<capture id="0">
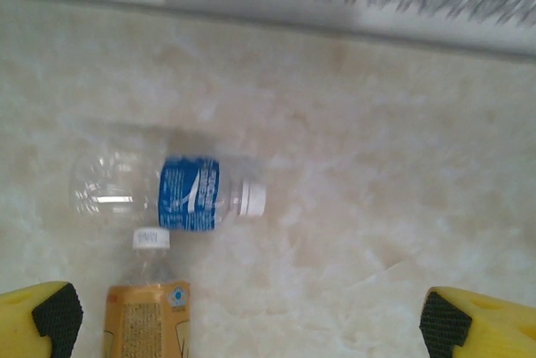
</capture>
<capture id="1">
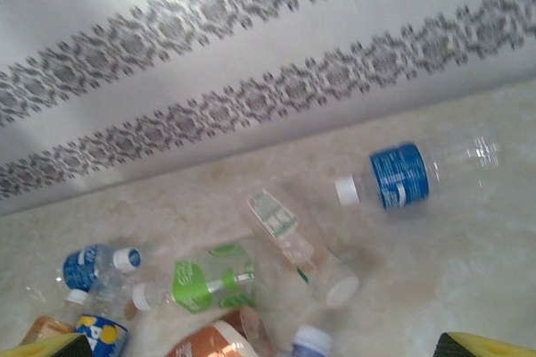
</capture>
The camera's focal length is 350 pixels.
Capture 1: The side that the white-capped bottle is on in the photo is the right.
